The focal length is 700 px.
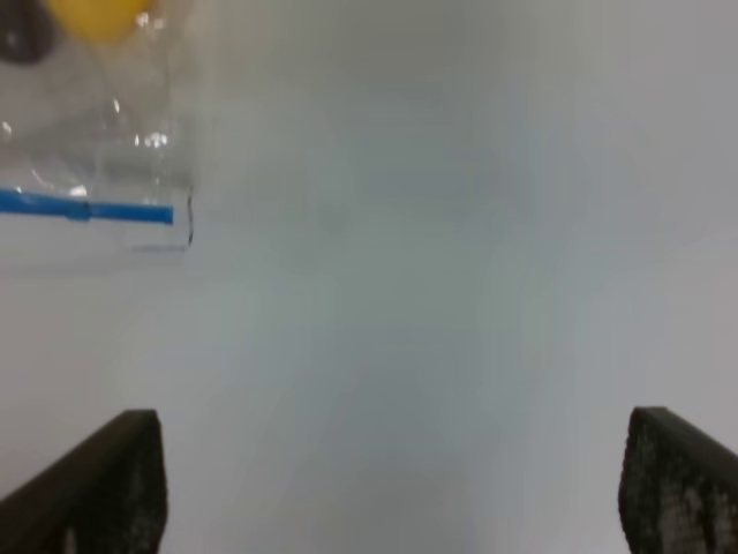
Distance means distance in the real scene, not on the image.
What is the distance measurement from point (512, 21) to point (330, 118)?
0.420ft

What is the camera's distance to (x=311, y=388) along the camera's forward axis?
1.249 feet

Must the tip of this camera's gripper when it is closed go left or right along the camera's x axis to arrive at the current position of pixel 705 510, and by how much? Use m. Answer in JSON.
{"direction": "right", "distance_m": 0.041}

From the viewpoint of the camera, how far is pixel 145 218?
14.77 inches

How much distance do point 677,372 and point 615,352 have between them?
0.108 ft

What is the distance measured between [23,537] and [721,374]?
0.37 m

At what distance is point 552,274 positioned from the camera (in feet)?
1.29

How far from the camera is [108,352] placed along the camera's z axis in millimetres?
390

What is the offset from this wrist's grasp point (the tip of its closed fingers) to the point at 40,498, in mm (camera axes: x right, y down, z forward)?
(-43, -3, -34)

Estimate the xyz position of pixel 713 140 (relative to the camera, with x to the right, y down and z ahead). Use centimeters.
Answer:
(19.7, -8.0, 41.0)

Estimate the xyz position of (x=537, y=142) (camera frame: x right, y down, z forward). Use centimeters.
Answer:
(9.8, -8.0, 41.5)

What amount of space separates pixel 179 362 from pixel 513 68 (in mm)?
261

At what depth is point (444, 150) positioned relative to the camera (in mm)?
416

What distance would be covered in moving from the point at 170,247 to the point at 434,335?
0.16 m

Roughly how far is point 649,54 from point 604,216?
0.11 meters

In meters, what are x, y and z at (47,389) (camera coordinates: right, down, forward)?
(-0.176, 0.061, 0.386)

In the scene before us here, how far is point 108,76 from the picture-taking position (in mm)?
435

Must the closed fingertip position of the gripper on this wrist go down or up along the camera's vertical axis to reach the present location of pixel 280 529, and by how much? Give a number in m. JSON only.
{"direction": "down", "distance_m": 0.099}

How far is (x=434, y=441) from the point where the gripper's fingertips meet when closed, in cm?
25.8

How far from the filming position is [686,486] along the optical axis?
9.6cm

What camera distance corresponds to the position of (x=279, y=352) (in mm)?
387

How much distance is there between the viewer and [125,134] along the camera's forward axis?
1.393 ft
